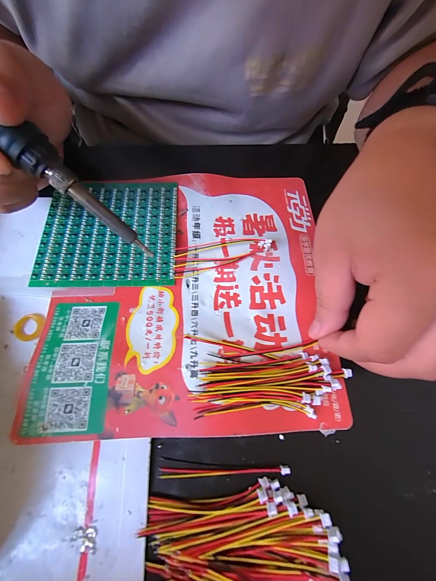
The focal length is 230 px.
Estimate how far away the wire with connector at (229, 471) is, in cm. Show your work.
Edges: (158, 468), (290, 468)
Actual span ≈ 7.6 cm
Span in pixels = 290 − 158 = 132 px
Depth = focal length × actual span / span in pixels = 230 × 7.6 / 132 = 13.2 cm
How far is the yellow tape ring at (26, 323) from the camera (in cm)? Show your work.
Edges: (12, 327), (43, 327)
Actual span ≈ 2.1 cm
Span in pixels = 43 − 12 = 31 px
Depth = focal length × actual span / span in pixels = 230 × 2.1 / 31 = 15.6 cm
